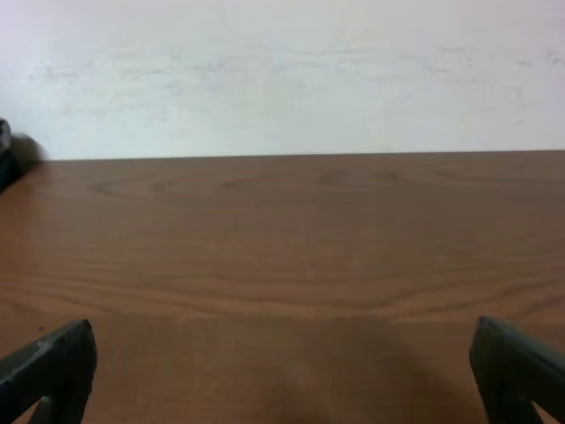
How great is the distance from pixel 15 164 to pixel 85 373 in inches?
25.46

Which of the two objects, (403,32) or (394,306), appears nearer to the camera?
(394,306)

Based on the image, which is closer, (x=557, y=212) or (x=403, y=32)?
(x=557, y=212)

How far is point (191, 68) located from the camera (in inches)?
22.00

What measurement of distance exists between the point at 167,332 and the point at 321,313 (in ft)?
0.430

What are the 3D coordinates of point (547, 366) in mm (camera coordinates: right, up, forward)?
(49, -29, 70)

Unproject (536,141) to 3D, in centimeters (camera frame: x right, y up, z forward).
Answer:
(38.4, 10.6, 57.6)

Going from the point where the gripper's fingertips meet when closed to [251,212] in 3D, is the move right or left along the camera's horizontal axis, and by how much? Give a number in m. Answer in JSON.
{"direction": "left", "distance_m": 0.038}

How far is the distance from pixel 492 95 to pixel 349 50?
0.219 m

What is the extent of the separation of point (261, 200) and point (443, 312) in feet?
0.860

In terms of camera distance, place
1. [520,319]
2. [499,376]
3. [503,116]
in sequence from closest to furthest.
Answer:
[499,376]
[520,319]
[503,116]

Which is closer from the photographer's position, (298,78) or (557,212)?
(557,212)

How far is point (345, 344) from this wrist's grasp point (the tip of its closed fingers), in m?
0.221

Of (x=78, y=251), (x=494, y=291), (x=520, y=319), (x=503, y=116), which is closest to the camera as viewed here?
(x=520, y=319)

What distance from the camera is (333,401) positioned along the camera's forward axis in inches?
10.22

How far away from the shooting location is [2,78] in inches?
23.42

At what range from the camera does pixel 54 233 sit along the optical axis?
0.459 meters

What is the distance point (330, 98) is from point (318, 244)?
25.1 centimetres

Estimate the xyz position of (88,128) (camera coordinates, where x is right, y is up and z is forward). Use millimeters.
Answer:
(-320, 137, 625)

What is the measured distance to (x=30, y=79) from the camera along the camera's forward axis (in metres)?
0.591

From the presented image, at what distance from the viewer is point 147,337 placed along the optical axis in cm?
31.6

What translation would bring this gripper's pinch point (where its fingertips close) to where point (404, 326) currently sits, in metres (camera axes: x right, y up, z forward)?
(0.100, -0.059, 0.216)

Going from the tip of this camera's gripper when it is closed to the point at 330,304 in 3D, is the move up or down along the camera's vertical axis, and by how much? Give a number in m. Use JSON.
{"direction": "down", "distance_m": 0.047}

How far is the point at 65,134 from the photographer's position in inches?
24.96

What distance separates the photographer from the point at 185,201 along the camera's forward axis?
0.510 m

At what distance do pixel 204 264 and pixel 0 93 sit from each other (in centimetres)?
49.6

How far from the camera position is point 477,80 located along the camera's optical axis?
53.8 centimetres
